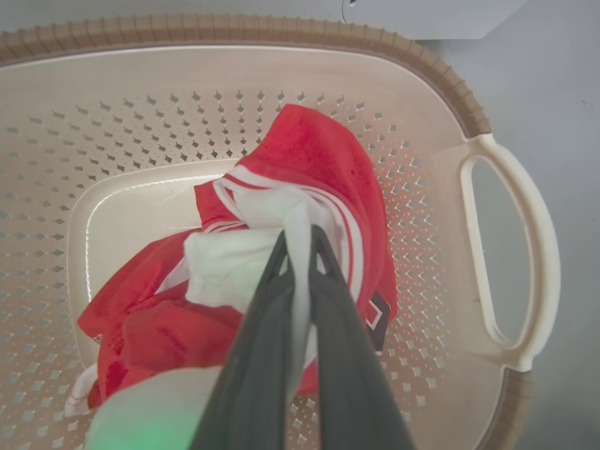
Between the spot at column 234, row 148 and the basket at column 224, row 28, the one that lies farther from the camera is the spot at column 234, row 148.
